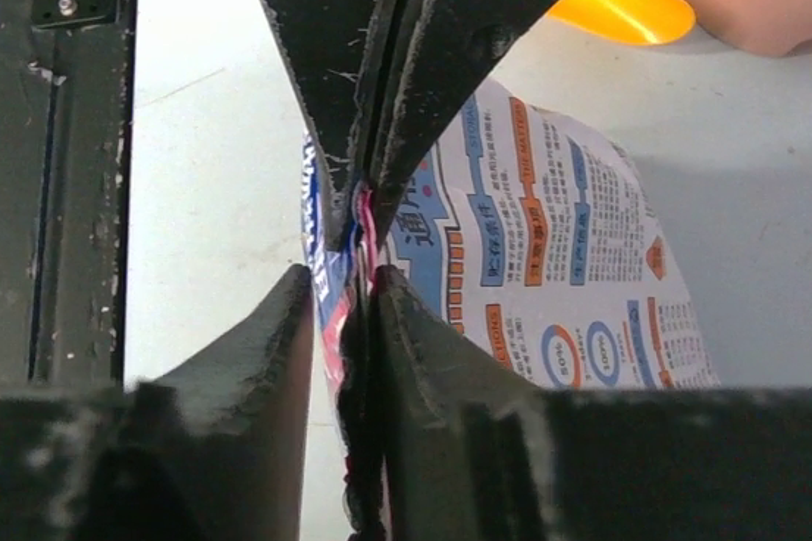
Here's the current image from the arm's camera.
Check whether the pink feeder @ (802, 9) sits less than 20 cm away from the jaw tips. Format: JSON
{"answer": false}
